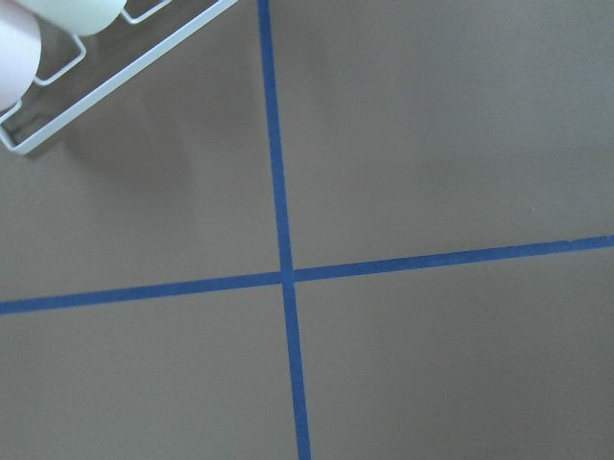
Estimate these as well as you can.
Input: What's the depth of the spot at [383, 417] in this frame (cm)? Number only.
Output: 35.1
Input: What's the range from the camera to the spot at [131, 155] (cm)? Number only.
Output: 36.3
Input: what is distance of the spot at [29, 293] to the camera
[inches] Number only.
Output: 13.8
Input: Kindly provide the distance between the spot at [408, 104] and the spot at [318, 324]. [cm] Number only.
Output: 19.6
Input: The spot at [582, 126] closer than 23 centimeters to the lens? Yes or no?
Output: No.
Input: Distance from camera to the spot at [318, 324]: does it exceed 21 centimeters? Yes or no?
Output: Yes.
